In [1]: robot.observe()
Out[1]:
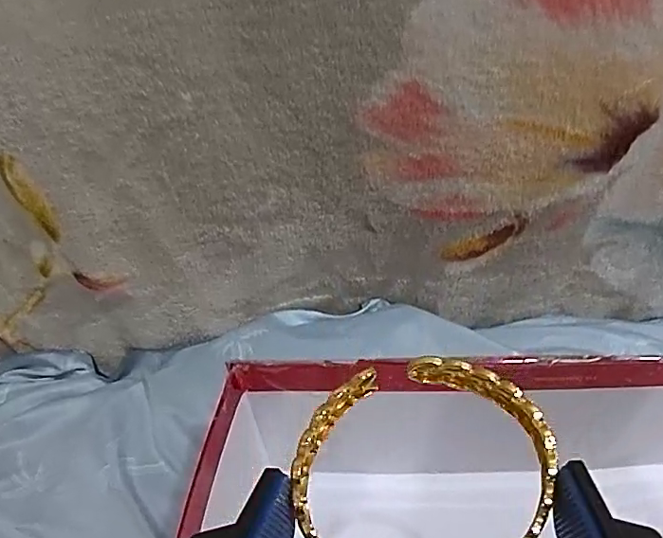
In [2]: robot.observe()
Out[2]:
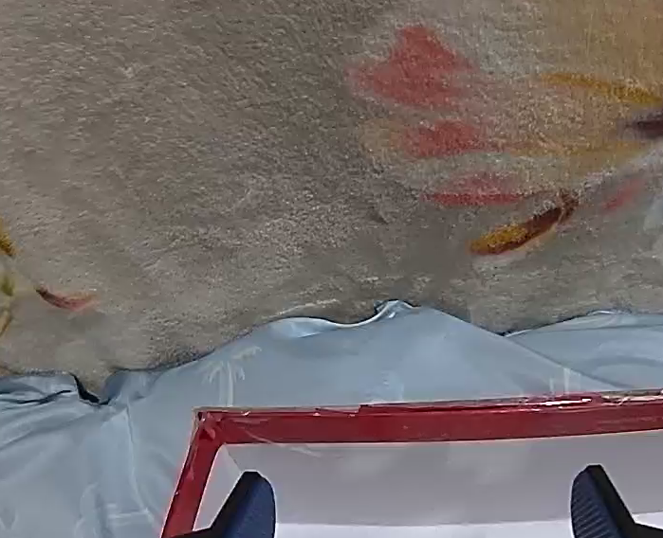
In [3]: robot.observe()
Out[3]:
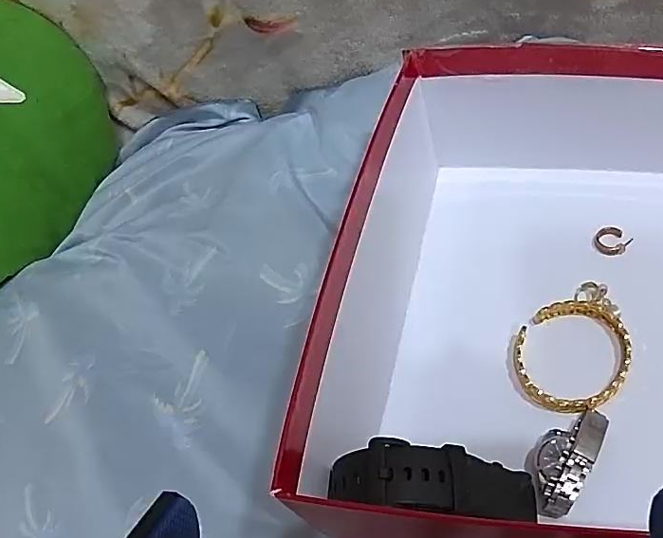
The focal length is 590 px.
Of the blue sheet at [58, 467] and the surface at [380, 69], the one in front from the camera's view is the blue sheet at [58, 467].
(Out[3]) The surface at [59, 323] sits 39 cm from the camera.
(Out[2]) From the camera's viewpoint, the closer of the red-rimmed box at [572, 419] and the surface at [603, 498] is the surface at [603, 498].
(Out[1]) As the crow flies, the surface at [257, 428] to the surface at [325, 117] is 17 cm.
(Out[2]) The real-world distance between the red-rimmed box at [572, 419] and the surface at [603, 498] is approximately 10 cm.
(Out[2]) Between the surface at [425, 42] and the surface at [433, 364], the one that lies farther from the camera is the surface at [433, 364].
